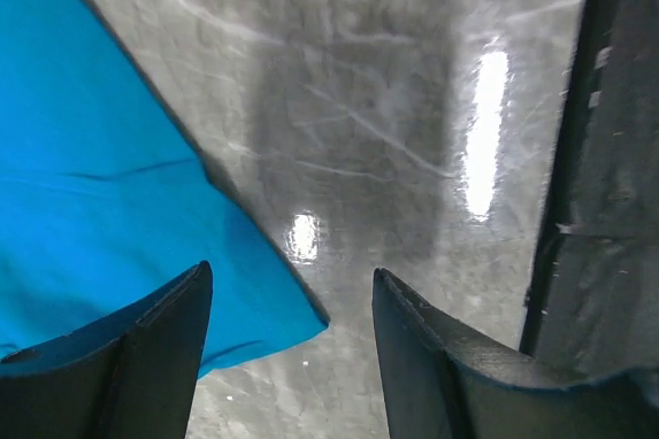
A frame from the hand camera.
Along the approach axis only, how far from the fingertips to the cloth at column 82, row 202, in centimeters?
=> 3.3 cm in the pointing direction.
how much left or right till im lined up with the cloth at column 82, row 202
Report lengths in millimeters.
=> My estimate is 81 mm left.
